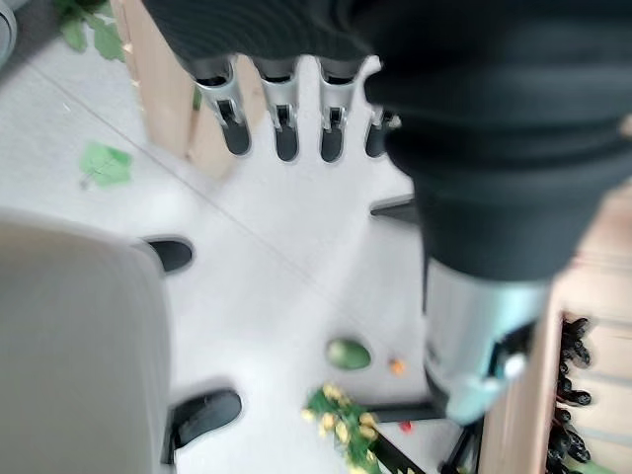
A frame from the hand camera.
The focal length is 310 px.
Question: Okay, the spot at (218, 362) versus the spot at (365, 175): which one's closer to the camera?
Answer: The spot at (218, 362).

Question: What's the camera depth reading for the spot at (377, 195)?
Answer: 76cm.

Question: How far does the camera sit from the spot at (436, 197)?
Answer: 6cm.

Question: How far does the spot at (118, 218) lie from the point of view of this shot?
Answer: 55cm.

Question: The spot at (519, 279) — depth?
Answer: 7cm.

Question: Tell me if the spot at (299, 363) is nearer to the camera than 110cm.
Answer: Yes.

